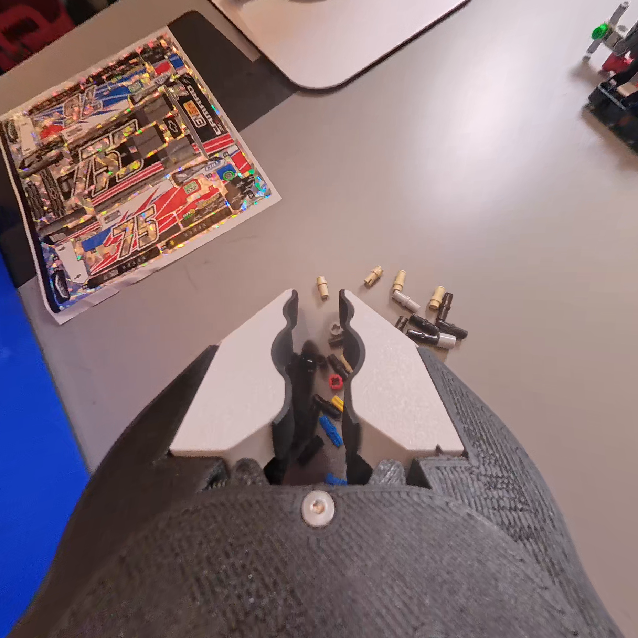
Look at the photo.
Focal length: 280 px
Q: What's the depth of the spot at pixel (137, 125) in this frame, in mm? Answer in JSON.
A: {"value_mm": 211}
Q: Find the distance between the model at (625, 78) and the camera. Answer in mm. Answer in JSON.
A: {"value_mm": 165}
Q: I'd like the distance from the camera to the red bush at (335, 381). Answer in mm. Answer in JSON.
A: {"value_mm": 149}
